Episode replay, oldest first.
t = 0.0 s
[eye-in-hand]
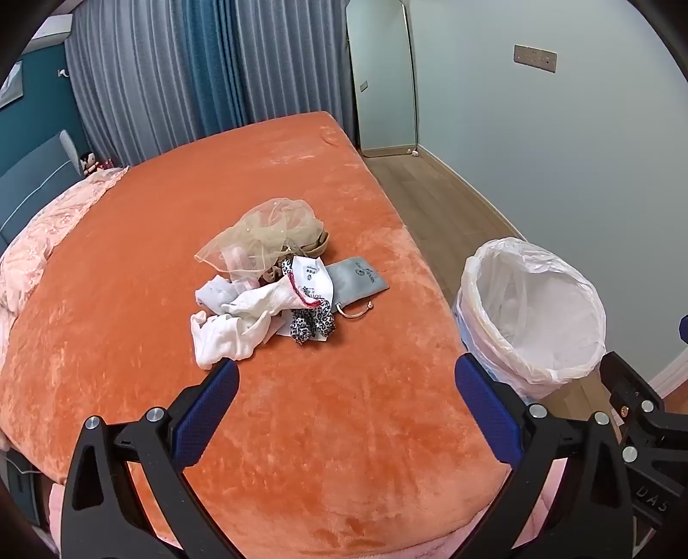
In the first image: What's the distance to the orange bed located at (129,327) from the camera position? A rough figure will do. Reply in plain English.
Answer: 352 millimeters or so.
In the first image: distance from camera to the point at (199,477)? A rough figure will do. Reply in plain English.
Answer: Roughly 198 millimeters from the viewpoint.
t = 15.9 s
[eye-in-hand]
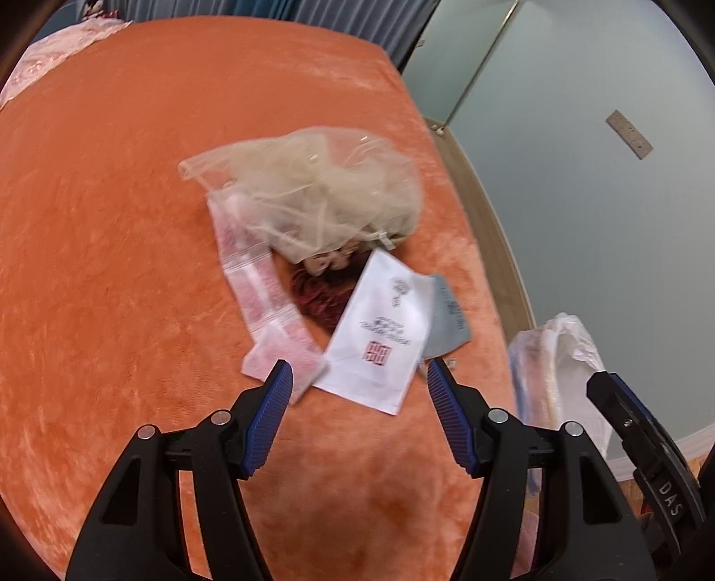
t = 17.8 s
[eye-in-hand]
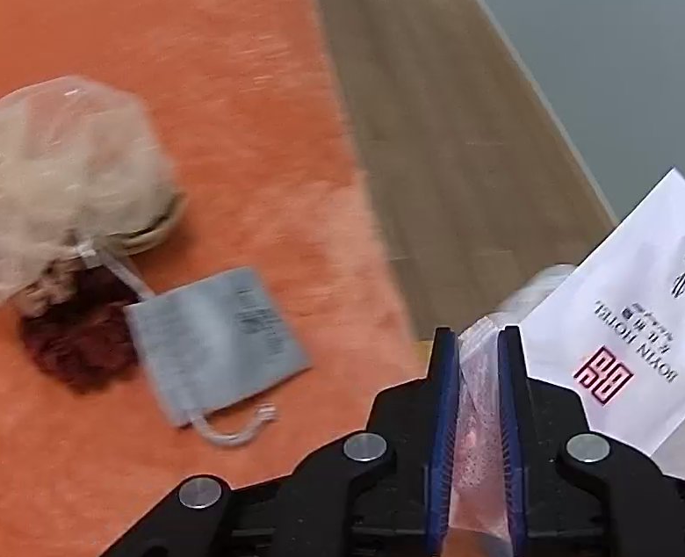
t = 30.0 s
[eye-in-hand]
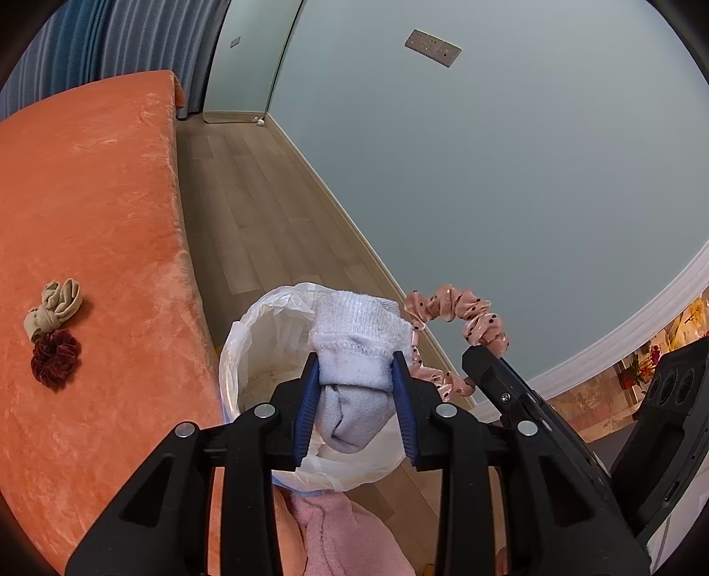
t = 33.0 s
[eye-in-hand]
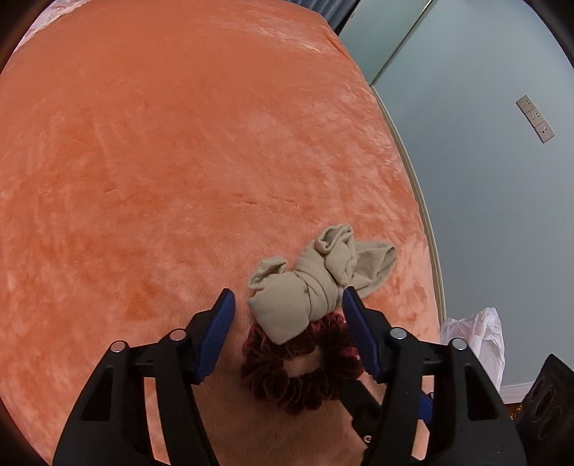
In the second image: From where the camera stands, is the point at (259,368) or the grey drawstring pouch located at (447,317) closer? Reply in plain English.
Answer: Should be the point at (259,368).
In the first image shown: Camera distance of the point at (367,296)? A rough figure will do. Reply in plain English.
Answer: Its depth is about 362 millimeters.
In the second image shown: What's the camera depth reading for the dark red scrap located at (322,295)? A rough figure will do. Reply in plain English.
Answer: It's about 206 millimeters away.
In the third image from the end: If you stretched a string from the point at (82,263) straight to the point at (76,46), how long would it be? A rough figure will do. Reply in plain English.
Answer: Somewhere around 253 millimeters.
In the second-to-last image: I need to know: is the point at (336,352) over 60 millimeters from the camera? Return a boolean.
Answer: True
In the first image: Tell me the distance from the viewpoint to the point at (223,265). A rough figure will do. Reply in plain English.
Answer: Approximately 373 millimeters.
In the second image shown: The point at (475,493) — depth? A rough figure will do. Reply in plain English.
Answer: Maybe 180 millimeters.
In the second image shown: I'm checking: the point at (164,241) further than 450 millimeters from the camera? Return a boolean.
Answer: False
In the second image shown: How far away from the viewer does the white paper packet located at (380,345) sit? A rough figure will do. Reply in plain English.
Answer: 199 millimeters from the camera.
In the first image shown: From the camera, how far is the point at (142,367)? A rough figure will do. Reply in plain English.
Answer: 298 millimeters, roughly.
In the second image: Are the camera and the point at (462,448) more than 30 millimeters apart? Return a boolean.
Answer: True
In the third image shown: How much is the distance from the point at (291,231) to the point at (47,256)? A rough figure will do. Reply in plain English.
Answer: That's roughly 173 millimeters.
